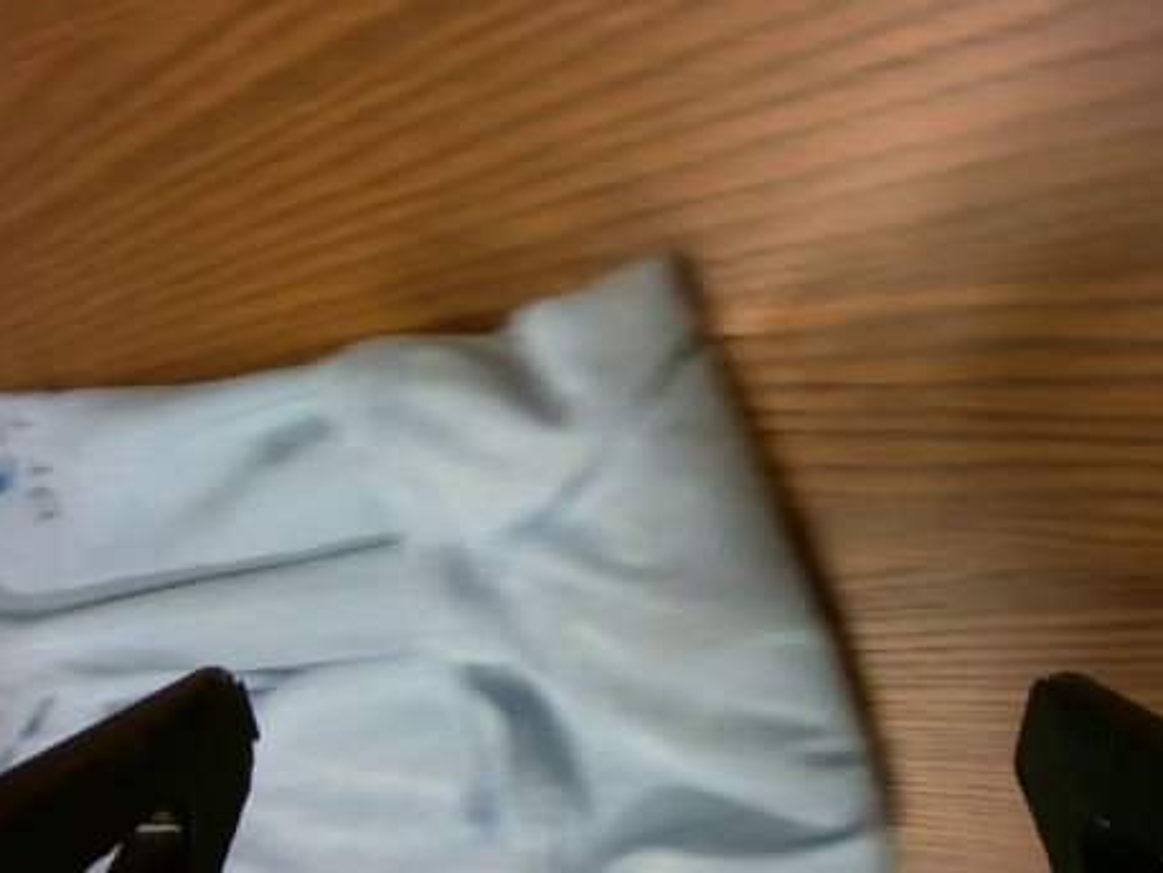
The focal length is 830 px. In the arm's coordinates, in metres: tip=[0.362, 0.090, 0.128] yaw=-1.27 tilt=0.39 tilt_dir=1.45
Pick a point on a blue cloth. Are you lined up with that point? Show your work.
Blue cloth: at (443, 529)
Spot straight below the gripper: (820, 417)
Error right in the image ≈ -0.119 m
Error up in the image ≈ -0.051 m
Image right, in the arm's axes = (cos(yaw), sin(yaw)) = (cos(-1.27), sin(-1.27)) = (0.296, -0.955)
Image up, in the arm's axes = (-sin(yaw), cos(yaw)) = (0.955, 0.296)
Move = error right * image right + error up * image up = -0.119 * (0.296, -0.955) + (-0.051) * (0.955, 0.296) = (-0.084, 0.099) m
Target = tip + move = (0.362, 0.090) + (-0.084, 0.099) = (0.278, 0.189) m
Length of the move = sqrt((-0.084)^2 + 0.099^2) = 0.130 m
Lined up (within 0.02 m)? 0.130 >= 0.02, so no
